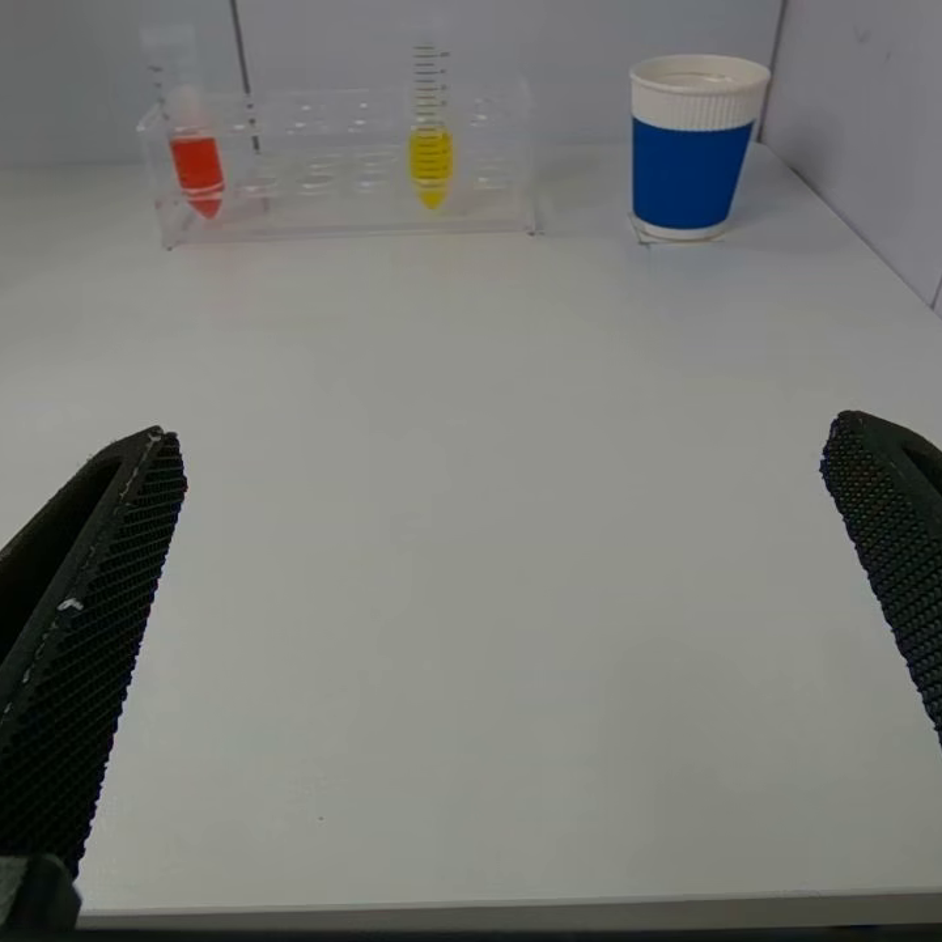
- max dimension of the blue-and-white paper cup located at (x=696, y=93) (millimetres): 107
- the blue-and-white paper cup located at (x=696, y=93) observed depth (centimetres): 45.4
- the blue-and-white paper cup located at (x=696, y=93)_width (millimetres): 62
